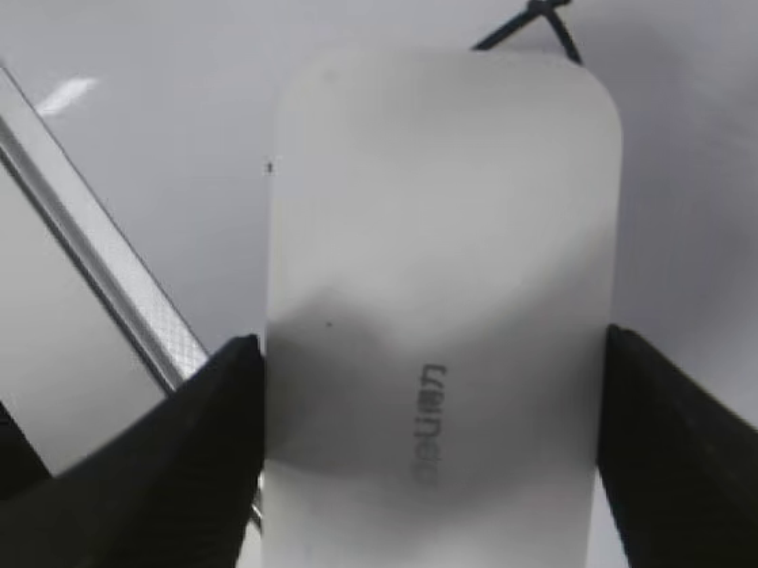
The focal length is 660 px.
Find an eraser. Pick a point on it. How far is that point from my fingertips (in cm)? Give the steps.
Where the fingertips would meet: pixel (430, 377), depth ≈ 12.1 cm
Eraser: pixel (441, 277), depth ≈ 10.9 cm
Forward = object depth − fingertip depth = 10.9 − 12.1 = -1.2 cm
Right of the fingertips ≈ 0.2 cm
Down from the fingertips ≈ -1.9 cm
Distance = √(forward² + right² + down²) = √((-1.2)² + 0.2² + (-1.9)²) = 2.3 cm
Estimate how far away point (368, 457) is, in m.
0.110
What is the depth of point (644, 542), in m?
0.098
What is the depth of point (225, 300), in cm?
23.8
